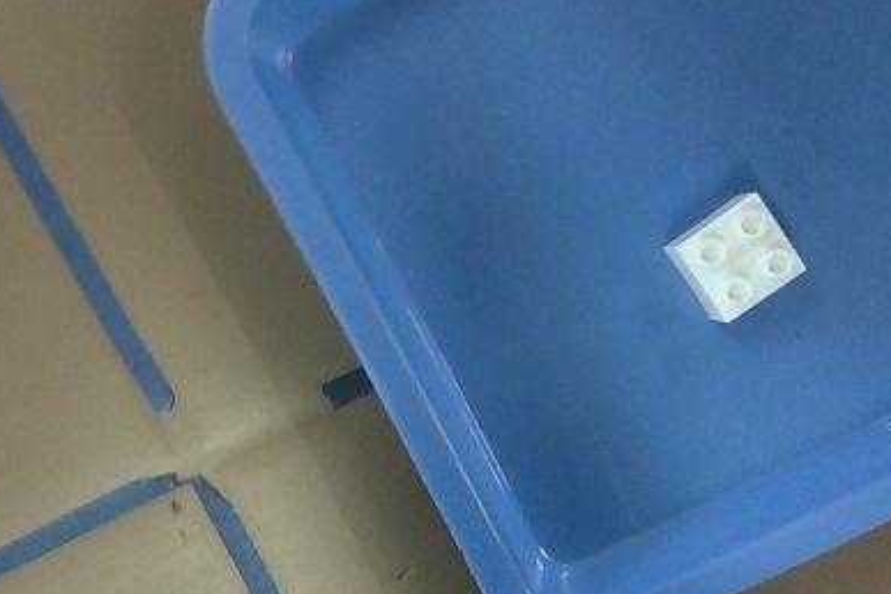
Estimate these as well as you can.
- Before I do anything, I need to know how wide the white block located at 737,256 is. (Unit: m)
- The white block located at 737,256 has a width of 0.035 m.
